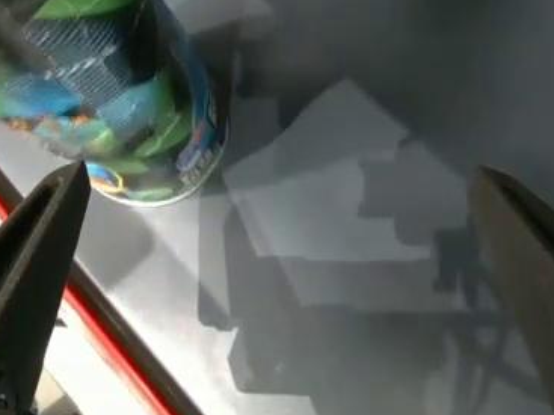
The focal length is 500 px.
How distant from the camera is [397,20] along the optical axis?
0.752 ft

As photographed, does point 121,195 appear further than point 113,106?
Yes

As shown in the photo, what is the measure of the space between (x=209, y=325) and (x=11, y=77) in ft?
0.45

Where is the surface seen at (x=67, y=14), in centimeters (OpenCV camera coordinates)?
(-3.9, -3.6, 8.8)

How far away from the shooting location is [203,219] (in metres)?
0.21

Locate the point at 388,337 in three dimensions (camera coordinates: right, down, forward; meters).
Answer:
(0.045, 0.052, 0.204)

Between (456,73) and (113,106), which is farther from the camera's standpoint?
(456,73)

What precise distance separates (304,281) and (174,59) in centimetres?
11.0

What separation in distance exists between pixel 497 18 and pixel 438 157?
70mm

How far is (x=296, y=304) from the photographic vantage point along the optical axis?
0.678 ft

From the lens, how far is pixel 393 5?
0.756 feet

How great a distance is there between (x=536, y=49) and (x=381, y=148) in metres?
0.08

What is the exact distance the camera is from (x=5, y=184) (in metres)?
0.21

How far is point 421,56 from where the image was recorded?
8.89 inches

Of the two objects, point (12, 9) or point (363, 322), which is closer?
point (12, 9)

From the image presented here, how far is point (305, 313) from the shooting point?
20.6cm

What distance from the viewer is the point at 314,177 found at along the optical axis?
218mm

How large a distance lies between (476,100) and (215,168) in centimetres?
11.9

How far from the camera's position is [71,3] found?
8.7 centimetres

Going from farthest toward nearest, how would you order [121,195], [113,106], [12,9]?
[121,195] → [113,106] → [12,9]

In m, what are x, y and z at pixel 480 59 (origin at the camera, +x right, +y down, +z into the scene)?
(0.091, -0.066, 0.224)

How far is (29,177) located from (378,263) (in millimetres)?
156

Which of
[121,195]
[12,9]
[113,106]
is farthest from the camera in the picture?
[121,195]
